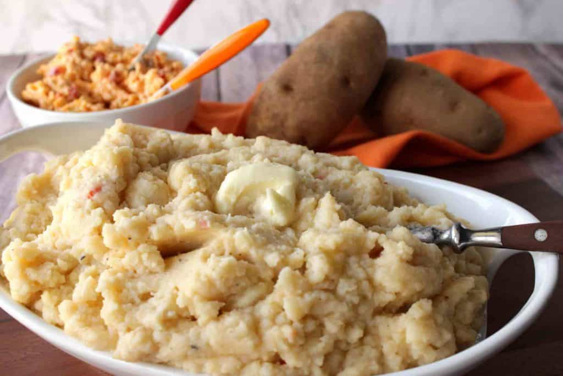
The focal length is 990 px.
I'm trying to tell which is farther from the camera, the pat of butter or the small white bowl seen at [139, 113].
The small white bowl is the farther one.
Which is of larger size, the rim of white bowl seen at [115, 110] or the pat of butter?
The rim of white bowl, in real size.
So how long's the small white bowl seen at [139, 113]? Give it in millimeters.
I'd guess 135mm.
